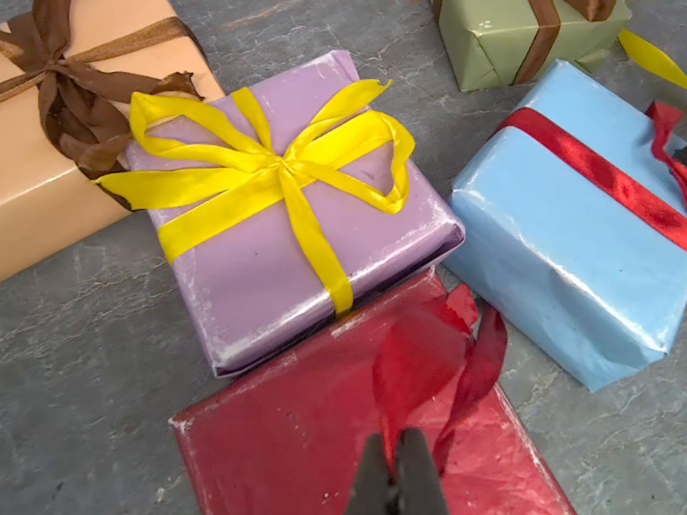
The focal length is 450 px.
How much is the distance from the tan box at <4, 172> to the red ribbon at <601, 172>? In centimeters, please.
Approximately 33.1cm.
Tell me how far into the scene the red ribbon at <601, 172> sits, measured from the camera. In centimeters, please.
24.2cm.
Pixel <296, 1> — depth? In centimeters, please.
Roughly 38.9cm.
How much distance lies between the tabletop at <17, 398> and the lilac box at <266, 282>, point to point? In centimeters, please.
Roughly 16.9cm in a straight line.
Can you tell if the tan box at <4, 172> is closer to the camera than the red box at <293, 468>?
no
